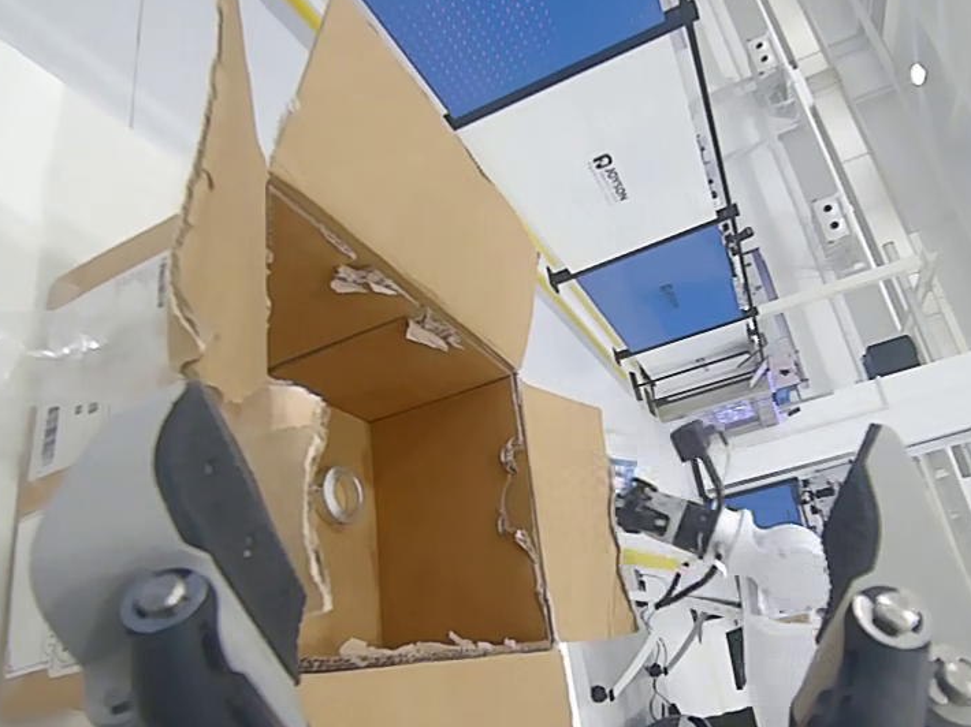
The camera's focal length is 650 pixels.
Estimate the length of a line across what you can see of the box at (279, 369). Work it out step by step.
Physical size ≈ 45.9 cm
Edges: (48, 322), (603, 435)
Size in pixels = sqrt((603 - 48)^2 + (435 - 322)^2) = 566 px
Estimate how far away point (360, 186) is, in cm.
38.4
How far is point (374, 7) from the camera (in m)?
2.180
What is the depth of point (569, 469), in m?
0.600
